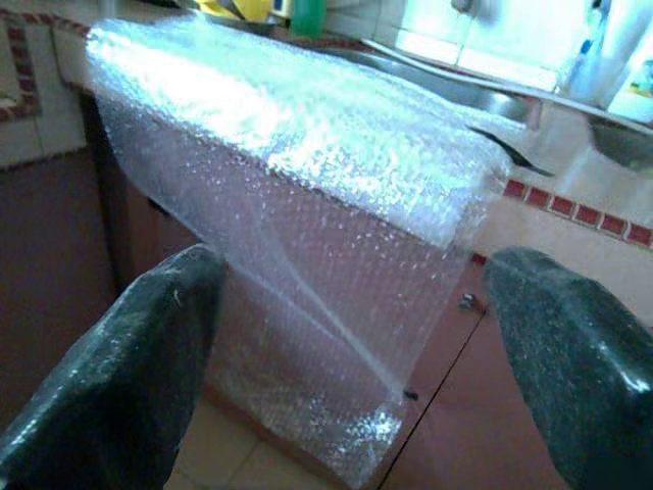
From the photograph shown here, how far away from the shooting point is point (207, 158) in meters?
0.471

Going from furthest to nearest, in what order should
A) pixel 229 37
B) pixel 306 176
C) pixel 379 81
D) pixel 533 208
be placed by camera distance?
pixel 229 37
pixel 379 81
pixel 306 176
pixel 533 208

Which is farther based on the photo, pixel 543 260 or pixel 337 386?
pixel 337 386

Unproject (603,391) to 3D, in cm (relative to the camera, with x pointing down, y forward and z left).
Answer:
(2.3, 6.1, -4.1)

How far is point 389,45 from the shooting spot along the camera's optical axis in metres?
0.898

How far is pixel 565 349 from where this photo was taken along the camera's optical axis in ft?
0.227

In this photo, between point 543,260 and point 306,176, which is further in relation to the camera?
point 306,176

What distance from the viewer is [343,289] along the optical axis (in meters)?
0.452

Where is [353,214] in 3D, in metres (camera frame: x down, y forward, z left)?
(-0.023, 0.394, -0.026)

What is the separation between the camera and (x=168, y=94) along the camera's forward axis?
44.9 centimetres

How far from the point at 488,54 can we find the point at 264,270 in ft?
2.141

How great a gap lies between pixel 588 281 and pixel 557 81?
2.897 ft

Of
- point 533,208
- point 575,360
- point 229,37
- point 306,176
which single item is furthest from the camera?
point 229,37

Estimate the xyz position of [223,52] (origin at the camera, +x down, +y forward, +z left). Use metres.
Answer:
(-0.217, 0.475, 0.119)

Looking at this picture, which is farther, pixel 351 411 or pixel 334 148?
pixel 351 411

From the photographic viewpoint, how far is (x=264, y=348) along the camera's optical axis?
650 millimetres

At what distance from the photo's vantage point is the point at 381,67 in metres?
0.840

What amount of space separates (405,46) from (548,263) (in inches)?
35.99

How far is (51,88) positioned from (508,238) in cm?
60.4

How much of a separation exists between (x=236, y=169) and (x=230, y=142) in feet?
0.114

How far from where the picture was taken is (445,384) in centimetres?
53.7

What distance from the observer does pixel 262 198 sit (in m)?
0.452

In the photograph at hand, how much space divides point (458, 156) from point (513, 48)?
23.80 inches
